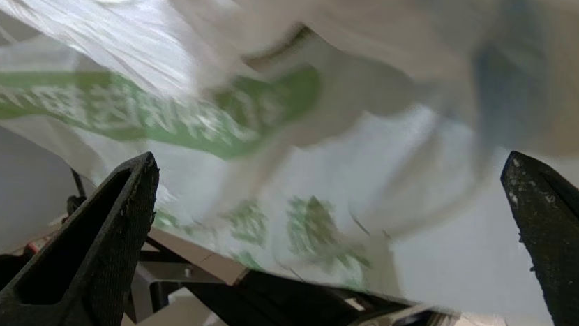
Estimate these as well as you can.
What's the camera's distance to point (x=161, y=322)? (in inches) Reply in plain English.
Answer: Looking through the camera, point (x=161, y=322) is about 19 inches away.
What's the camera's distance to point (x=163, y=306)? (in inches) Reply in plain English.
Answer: Looking through the camera, point (x=163, y=306) is about 21 inches away.
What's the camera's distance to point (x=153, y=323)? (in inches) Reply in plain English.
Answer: Looking through the camera, point (x=153, y=323) is about 19 inches away.
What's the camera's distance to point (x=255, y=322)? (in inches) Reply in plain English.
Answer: Looking through the camera, point (x=255, y=322) is about 19 inches away.
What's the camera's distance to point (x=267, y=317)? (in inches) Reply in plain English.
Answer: Looking through the camera, point (x=267, y=317) is about 20 inches away.
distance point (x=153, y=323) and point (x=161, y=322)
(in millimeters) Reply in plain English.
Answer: Point (x=153, y=323) and point (x=161, y=322) sit about 8 millimeters from each other.
